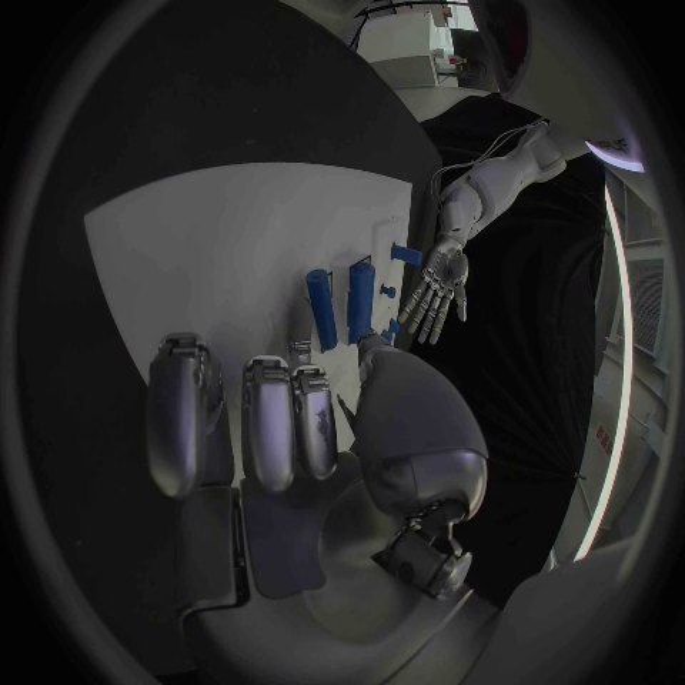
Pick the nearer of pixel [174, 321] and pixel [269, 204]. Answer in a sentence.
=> Pixel [174, 321] is closest.
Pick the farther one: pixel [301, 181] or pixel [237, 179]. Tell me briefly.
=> Pixel [301, 181].
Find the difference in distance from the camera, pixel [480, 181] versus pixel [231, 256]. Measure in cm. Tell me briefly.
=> About 22.2 centimetres further away.
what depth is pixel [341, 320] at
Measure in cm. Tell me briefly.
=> Close to 18.2 centimetres.
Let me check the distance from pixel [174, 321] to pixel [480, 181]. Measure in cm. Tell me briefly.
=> Estimated: 56.5 centimetres.
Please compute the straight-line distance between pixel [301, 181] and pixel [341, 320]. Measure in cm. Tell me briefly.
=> 10.3 centimetres or so.
